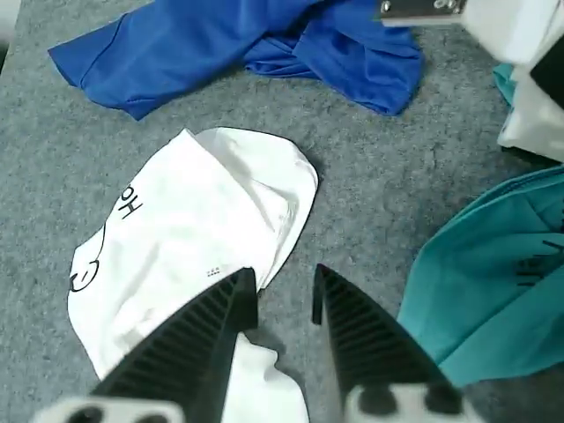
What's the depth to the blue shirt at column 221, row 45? Around 330 mm
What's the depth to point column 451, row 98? Around 278 mm
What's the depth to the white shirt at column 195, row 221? Around 291 mm
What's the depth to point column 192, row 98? Around 360 mm
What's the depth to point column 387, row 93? Around 281 mm
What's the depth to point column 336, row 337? Around 96 mm
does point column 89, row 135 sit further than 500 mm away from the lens No
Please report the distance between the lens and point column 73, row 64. Around 384 mm
